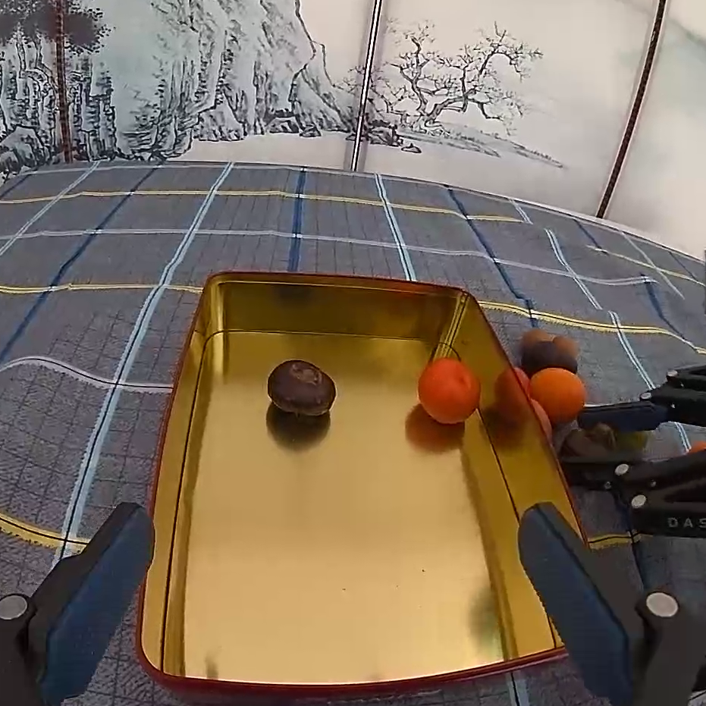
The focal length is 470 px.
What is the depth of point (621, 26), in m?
0.528
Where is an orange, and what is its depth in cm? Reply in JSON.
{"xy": [447, 387], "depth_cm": 26.3}
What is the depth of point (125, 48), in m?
0.533
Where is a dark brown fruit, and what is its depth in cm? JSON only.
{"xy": [300, 387], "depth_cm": 25.8}
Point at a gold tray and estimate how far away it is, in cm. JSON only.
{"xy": [350, 555], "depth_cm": 21.1}
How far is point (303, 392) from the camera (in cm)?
25.8
